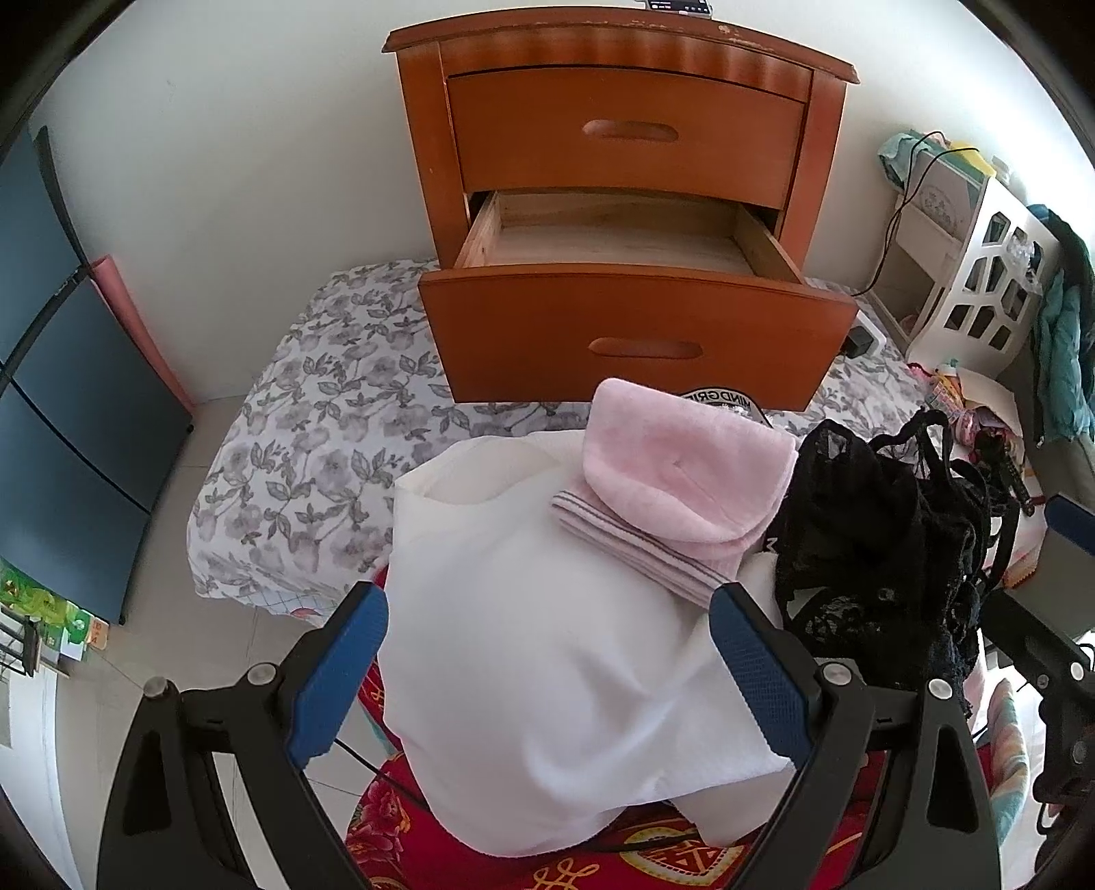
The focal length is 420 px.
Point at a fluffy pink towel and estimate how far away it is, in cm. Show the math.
Position in the image: (697, 477)
Edges: (655, 538), (704, 405)
Span in pixels = sqrt((704 - 655)^2 + (538 - 405)^2) = 142 px
Actual span: about 5.4 cm
Depth = focal length * actual span / span in pixels = 420 * 5.4 / 142 = 16.0 cm
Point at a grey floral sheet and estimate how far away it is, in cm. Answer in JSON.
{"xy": [351, 403], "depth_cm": 58.3}
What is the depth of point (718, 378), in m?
0.359
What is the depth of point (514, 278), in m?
0.289
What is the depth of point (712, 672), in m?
0.141
